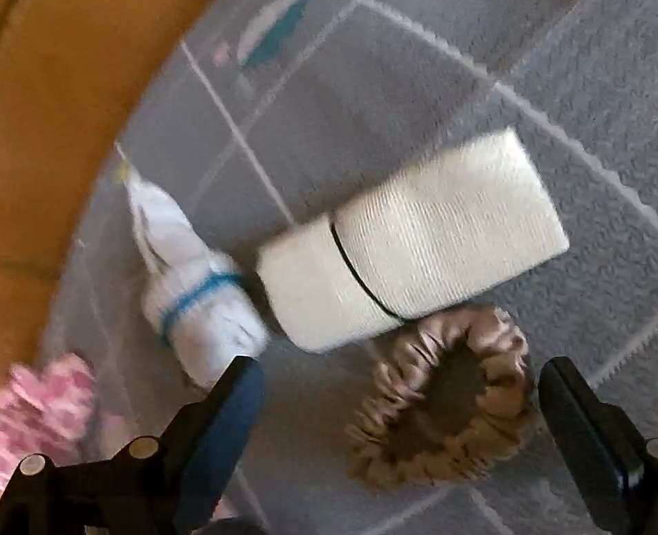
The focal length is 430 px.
1. I'd like the distance from the camera to the spot at pixel (486, 396).
About 11.5 centimetres.
2. Where in the image can you see a cream cloth roll?
(416, 238)
3. Let me know the depth of the spot at pixel (241, 341).
Maybe 18.1 centimetres.
